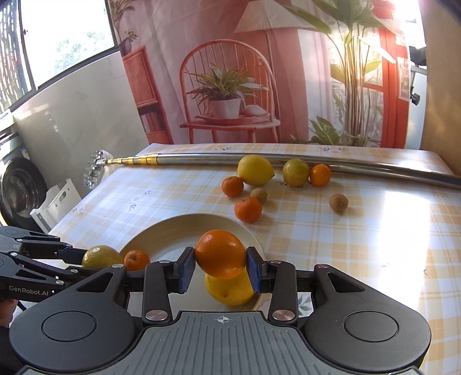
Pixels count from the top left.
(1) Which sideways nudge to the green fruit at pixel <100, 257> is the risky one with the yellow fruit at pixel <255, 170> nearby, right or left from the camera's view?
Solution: right
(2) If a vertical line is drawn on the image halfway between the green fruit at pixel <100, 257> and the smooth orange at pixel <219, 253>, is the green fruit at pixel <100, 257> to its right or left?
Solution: left
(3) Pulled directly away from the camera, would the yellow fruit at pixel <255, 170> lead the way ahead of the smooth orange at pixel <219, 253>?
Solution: yes
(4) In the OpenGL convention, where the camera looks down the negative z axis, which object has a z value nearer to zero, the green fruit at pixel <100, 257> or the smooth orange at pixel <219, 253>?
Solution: the smooth orange
